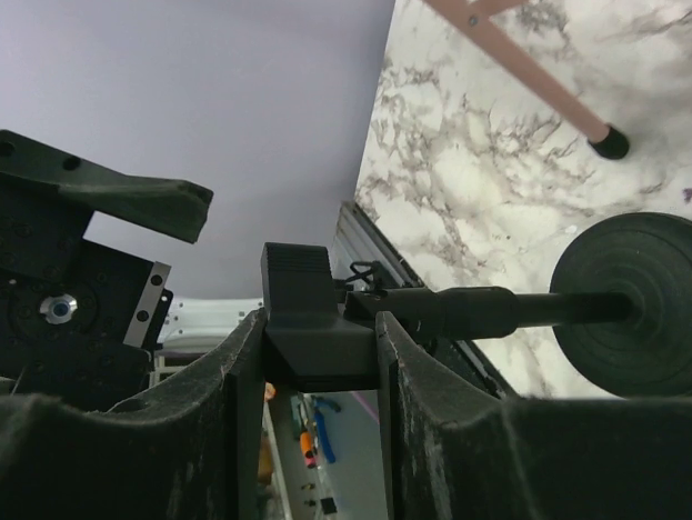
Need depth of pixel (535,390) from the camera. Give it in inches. 14.6
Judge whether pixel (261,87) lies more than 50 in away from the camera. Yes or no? no
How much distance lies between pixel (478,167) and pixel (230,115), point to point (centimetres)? 41.7
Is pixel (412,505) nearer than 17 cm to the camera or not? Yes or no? yes
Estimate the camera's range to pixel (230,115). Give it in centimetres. 68.5
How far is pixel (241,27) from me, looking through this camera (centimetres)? 63.0
